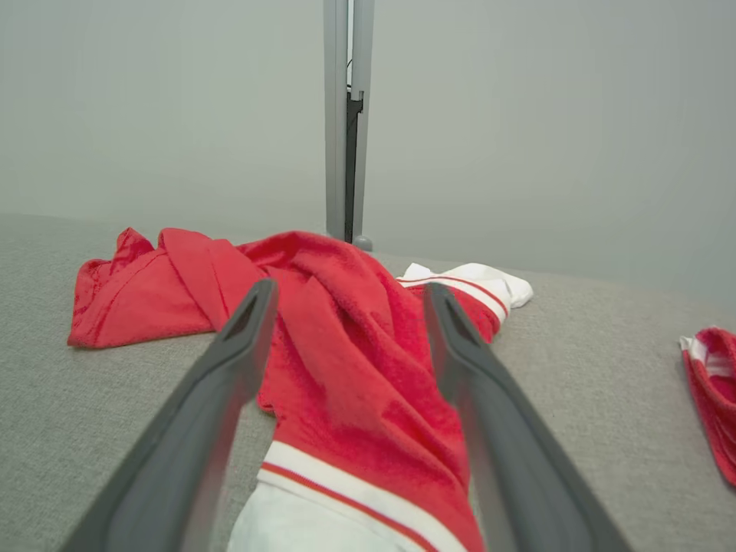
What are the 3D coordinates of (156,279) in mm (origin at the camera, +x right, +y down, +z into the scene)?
(-176, 3, 306)

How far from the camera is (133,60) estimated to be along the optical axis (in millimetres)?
621

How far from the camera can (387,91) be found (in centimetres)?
60.6

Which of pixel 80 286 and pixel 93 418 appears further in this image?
pixel 80 286

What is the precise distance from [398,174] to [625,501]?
0.57 metres

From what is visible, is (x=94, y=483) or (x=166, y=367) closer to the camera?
(x=94, y=483)

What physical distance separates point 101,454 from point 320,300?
14.2 cm

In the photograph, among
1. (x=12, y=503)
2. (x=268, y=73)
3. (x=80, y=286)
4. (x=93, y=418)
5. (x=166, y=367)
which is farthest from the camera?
(x=268, y=73)

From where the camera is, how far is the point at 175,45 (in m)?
0.60

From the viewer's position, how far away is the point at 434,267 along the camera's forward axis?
408mm

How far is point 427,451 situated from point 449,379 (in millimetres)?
92

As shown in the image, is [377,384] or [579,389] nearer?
[377,384]

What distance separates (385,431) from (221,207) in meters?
0.67

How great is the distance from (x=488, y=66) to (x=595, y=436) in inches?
21.27

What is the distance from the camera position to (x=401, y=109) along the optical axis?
0.61 m

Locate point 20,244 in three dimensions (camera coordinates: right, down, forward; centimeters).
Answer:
(-39.3, -3.6, 40.1)

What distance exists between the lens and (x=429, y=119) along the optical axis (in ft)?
2.02

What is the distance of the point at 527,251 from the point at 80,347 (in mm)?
666

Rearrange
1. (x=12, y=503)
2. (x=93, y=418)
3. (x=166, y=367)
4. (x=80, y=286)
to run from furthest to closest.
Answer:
(x=80, y=286) > (x=166, y=367) > (x=93, y=418) > (x=12, y=503)

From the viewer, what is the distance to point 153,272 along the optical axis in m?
0.31

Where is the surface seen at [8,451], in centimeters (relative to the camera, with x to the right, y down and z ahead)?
(-19.1, 9.3, 18.6)

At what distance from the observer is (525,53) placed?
1.806 feet

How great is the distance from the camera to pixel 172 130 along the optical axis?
672 mm
